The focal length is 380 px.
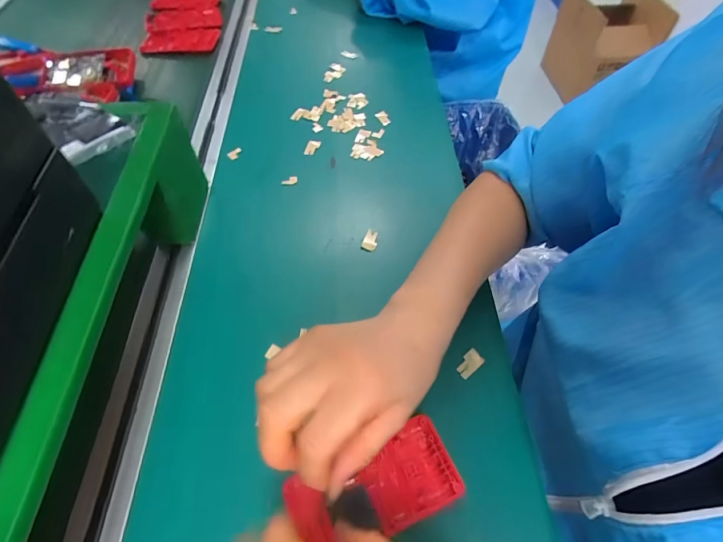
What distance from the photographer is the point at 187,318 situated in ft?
1.758

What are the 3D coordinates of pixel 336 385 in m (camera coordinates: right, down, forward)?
(-0.013, 0.059, 0.197)

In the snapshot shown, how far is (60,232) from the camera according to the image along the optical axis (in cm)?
27.1

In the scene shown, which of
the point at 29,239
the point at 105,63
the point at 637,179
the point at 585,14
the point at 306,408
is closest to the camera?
the point at 306,408

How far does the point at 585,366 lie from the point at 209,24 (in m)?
0.741

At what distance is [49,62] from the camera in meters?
0.545

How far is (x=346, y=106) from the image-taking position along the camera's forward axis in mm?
545

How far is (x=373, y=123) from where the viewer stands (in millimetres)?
528

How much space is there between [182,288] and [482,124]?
68.3 centimetres

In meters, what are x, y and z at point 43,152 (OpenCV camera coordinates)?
(-0.193, -0.072, 0.235)

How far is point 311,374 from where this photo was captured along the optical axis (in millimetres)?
203

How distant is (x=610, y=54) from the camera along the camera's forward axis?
149.3 centimetres

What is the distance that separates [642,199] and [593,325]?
89mm

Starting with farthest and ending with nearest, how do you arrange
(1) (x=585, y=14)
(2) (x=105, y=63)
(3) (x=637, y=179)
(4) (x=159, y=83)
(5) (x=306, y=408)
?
(1) (x=585, y=14)
(4) (x=159, y=83)
(2) (x=105, y=63)
(3) (x=637, y=179)
(5) (x=306, y=408)

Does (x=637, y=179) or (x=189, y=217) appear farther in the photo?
(x=189, y=217)

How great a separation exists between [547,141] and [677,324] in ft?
0.544

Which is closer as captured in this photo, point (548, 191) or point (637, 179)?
point (637, 179)

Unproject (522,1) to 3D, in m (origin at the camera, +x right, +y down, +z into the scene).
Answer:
(0.308, -0.515, 0.739)

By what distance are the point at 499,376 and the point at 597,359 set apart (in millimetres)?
134

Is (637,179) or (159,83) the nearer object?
(637,179)

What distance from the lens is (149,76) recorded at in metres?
0.647

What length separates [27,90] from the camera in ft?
1.723

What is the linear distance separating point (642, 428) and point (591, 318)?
2.96 inches
